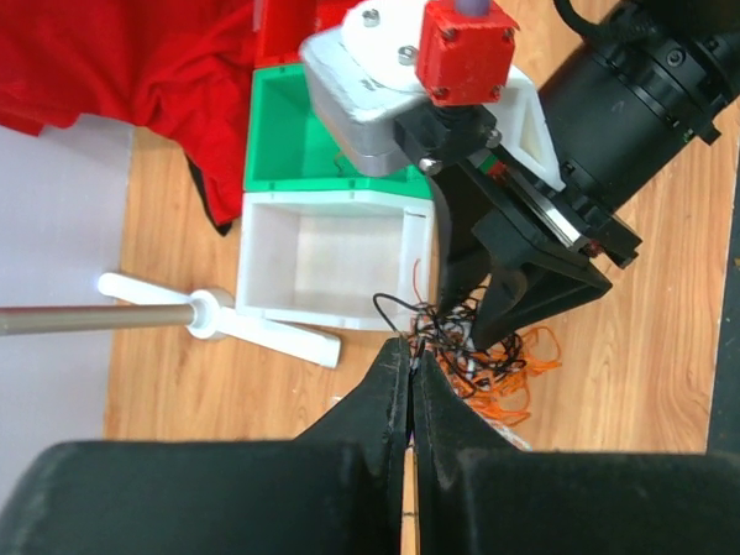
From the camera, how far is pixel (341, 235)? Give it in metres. about 0.566 metres
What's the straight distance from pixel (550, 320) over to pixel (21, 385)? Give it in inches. about 23.7 inches
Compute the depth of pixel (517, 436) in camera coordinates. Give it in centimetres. about 46.2 centimetres
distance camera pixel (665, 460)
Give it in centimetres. about 3.3 centimetres
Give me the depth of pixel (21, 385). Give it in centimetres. about 64.9 centimetres
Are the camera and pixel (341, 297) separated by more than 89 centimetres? no
